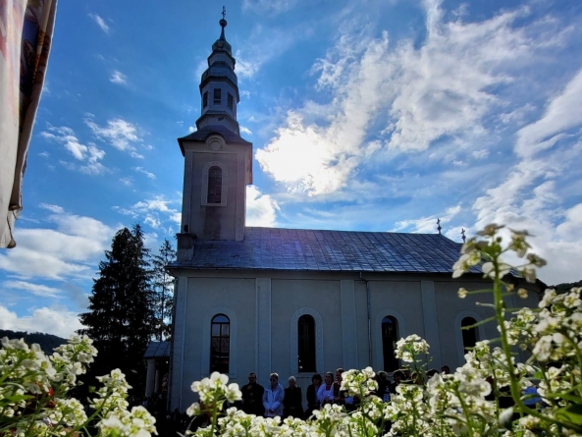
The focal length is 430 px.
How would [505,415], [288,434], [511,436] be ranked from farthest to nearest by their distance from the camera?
[288,434] > [511,436] > [505,415]

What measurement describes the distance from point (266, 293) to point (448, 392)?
1380cm

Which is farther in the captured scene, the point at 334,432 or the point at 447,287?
the point at 447,287

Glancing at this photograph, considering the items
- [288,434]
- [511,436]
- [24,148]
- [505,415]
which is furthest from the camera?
[24,148]

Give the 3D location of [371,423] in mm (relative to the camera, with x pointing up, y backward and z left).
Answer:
(-939, -1972, -367)

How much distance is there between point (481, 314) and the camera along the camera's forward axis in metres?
16.1

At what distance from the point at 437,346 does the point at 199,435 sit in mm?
15332

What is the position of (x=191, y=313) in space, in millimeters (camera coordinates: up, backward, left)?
(-3218, -14398, 3357)

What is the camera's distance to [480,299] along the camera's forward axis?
16.9 metres

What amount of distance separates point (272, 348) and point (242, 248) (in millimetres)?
4072

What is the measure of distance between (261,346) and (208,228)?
5.47 m

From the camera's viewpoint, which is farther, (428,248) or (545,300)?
(428,248)

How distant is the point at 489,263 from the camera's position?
0.96m

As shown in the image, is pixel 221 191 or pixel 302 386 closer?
pixel 302 386

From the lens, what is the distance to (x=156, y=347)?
20.4 m

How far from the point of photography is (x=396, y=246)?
61.6 feet

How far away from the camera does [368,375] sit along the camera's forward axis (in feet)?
7.54

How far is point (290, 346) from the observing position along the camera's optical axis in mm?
14543

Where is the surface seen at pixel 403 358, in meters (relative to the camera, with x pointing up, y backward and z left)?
(-0.77, -2.36, -0.61)

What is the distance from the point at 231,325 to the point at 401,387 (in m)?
13.2

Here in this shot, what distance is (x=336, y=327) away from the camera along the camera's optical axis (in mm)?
14969

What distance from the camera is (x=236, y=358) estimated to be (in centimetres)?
1412

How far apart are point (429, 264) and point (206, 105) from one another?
1248 centimetres
